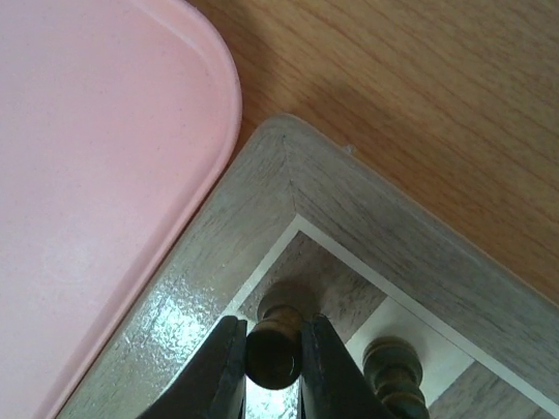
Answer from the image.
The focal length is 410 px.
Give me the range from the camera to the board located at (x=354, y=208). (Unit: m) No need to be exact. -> 0.11 metres
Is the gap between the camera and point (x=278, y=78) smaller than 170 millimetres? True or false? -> true
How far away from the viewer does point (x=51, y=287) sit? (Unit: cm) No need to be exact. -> 15 centimetres
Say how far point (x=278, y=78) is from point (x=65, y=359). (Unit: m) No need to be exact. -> 0.13 metres
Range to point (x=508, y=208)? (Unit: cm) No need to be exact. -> 13 centimetres
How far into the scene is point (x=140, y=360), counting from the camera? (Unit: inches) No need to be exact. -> 5 inches
